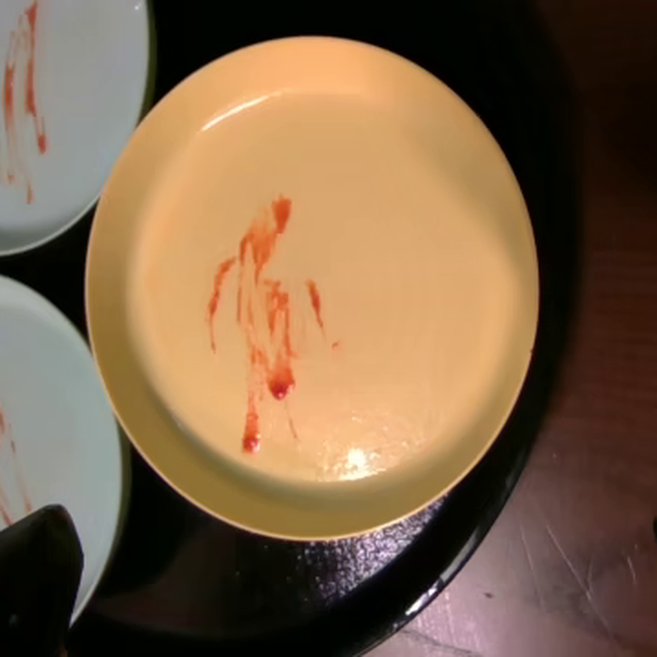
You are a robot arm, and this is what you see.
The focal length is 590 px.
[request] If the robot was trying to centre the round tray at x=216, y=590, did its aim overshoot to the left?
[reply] no
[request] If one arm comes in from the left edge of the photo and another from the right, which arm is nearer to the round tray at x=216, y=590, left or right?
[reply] left
